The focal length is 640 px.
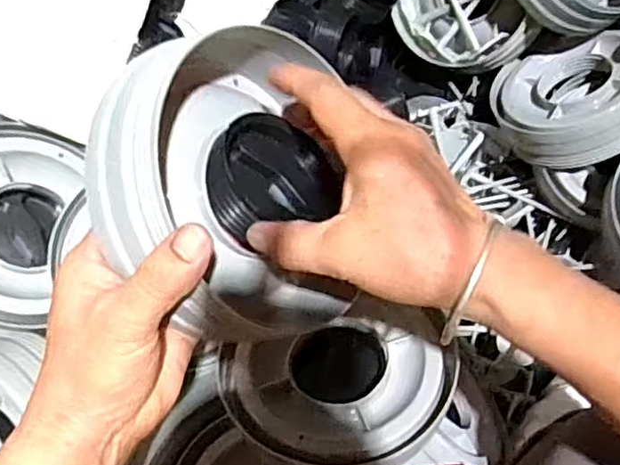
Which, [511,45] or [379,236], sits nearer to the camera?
[379,236]

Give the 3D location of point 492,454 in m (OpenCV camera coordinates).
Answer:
(0.153, 0.186, 0.510)

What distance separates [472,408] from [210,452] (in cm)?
23.1

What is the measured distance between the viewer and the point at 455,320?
274mm

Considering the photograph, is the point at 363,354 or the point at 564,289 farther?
the point at 363,354

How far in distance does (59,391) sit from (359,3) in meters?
0.498

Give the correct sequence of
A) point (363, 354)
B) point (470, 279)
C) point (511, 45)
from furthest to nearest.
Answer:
point (511, 45), point (363, 354), point (470, 279)

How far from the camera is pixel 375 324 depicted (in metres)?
0.464

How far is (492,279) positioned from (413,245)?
3.7 cm

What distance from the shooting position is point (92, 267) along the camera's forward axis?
307 mm

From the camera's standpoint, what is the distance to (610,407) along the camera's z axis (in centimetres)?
26.9

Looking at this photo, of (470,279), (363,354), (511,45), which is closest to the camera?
(470,279)

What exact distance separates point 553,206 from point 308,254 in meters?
0.447

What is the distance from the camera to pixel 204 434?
0.468 meters

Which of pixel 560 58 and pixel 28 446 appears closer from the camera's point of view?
pixel 28 446

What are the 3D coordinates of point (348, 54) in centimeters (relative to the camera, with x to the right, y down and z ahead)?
(4.2, -17.7, 68.4)

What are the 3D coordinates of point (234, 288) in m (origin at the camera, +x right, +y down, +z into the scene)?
(-0.040, 0.031, 0.349)

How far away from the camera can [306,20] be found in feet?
2.058

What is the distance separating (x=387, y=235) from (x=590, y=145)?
39.7 centimetres

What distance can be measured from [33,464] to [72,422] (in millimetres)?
26

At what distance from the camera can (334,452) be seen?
38.5 centimetres

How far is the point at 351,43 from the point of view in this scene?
27.01 inches

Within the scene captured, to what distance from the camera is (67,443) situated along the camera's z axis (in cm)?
28.5
